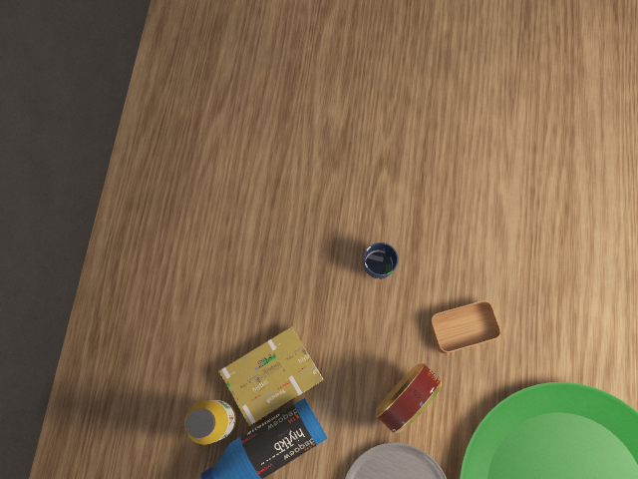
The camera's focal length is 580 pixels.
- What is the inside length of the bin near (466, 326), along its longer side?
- About 8 centimeters
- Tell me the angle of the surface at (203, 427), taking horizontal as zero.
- About 1°
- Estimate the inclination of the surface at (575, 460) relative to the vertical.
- About 90°
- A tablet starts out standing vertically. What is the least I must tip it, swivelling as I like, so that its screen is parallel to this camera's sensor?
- About 75°
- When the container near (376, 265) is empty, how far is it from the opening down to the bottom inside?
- About 4 centimeters
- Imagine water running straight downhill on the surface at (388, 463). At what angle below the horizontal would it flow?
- About 0°
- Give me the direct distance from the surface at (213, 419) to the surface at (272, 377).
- About 12 centimeters
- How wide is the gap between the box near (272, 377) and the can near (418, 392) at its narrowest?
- About 7 centimeters
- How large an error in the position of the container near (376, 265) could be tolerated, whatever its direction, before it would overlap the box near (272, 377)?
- About 12 centimeters
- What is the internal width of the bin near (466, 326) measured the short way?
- About 5 centimeters
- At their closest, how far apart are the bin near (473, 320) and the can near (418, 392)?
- About 4 centimeters
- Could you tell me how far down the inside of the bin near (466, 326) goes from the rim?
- About 2 centimeters
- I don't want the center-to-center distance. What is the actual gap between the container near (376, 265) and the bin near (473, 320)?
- About 8 centimeters
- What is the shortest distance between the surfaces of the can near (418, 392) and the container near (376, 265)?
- About 12 centimeters
